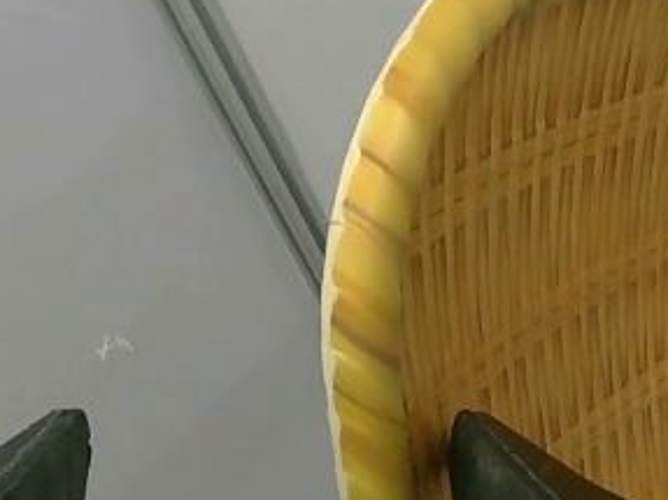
What's the depth of the upright woven plate at x=641, y=282 in this frame? Use a full sentence. -> The upright woven plate at x=641, y=282 sits 18.8 centimeters from the camera.
Let me know the depth of point x=273, y=138. Use a full sentence. -> From the lens, point x=273, y=138 is about 71.4 centimeters away.
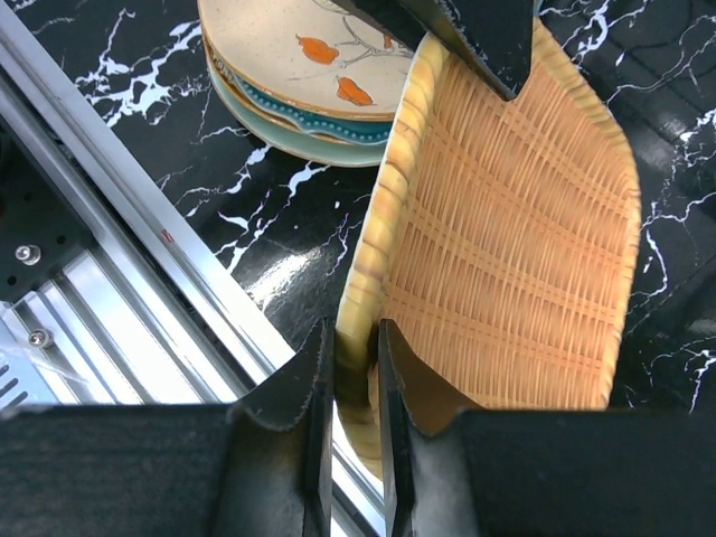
What's the depth of the bird-and-branch plate at x=303, y=50 in this frame? Use a full sentence. -> The bird-and-branch plate at x=303, y=50 sits 25.7 centimeters from the camera.
Let me know the depth of point x=391, y=224. Use a full sentence. -> From the lens, point x=391, y=224 is about 13.7 centimeters away.
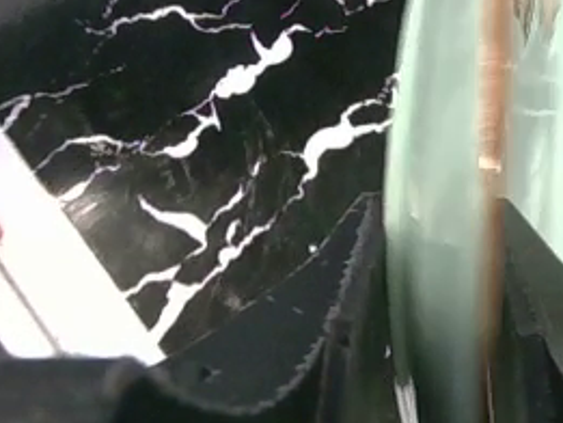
What's the depth of point x=74, y=342 in this frame? Use a full sentence. -> Point x=74, y=342 sits 25.7 centimeters from the camera.
Let me know the depth of point x=167, y=221. Use a full sentence. -> From the lens, point x=167, y=221 is about 26.2 centimeters away.
